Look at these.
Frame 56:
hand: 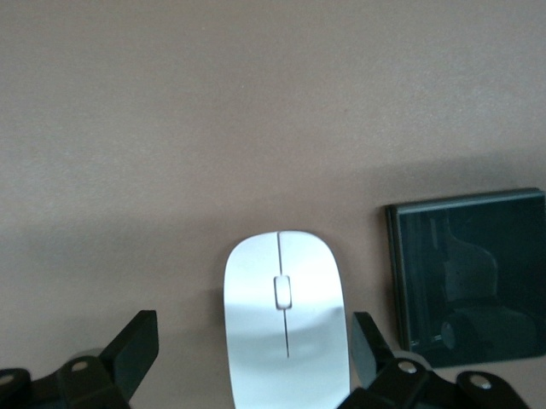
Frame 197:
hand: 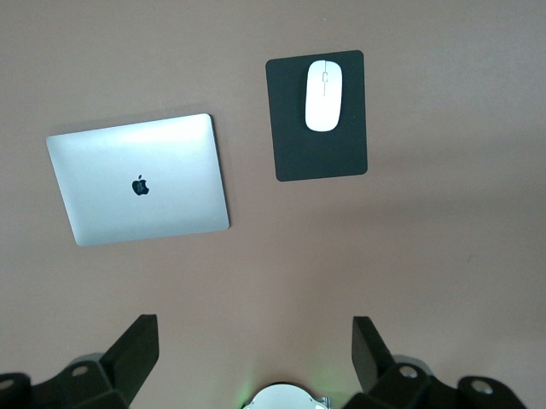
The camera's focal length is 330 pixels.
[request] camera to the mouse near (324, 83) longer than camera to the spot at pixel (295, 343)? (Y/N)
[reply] N.
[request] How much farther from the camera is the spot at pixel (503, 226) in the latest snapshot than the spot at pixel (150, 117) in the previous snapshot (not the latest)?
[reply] 0.446 metres.
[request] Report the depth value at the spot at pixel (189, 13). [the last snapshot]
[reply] Approx. 0.538 metres.
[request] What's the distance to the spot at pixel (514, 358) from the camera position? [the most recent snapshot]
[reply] Approx. 0.681 metres.
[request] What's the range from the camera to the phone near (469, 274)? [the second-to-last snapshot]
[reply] Approx. 0.161 metres.
